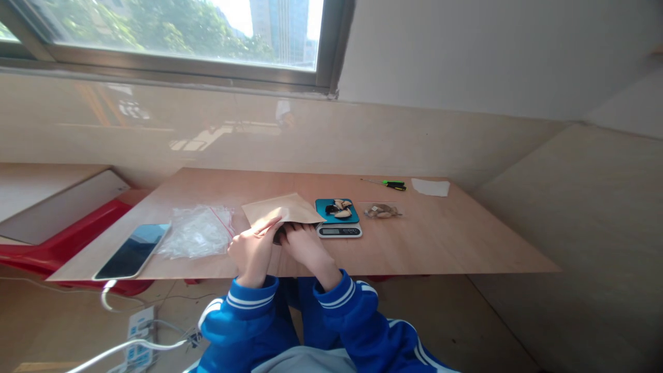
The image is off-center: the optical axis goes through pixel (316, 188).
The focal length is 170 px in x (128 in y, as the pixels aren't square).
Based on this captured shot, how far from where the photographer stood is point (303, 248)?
0.297 meters

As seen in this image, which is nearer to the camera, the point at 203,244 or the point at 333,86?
the point at 203,244

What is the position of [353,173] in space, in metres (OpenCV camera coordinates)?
(0.170, -0.090, 0.758)

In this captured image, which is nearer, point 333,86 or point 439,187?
point 333,86

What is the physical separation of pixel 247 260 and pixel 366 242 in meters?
0.340

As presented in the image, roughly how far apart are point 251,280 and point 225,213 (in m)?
0.320

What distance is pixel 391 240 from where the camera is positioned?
1.585ft

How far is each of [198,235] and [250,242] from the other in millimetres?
255

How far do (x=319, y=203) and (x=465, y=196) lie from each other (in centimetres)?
64.2

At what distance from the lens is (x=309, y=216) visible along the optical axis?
0.382 metres

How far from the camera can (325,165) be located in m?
0.720

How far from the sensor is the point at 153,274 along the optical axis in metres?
0.355

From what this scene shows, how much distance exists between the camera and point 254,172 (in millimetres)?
715

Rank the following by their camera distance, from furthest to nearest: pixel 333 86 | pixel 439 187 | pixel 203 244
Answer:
1. pixel 439 187
2. pixel 333 86
3. pixel 203 244

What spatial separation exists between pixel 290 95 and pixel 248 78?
12.2cm

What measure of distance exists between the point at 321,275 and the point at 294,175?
0.535 m

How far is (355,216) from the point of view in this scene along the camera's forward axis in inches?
20.22

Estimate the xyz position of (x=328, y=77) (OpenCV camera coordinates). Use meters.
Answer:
(0.035, -0.415, 0.470)

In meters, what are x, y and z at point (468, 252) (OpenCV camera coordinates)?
(0.439, 0.249, 0.477)

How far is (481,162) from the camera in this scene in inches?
28.68

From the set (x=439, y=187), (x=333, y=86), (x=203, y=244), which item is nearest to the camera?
(x=203, y=244)

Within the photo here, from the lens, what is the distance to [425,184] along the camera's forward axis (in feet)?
2.444
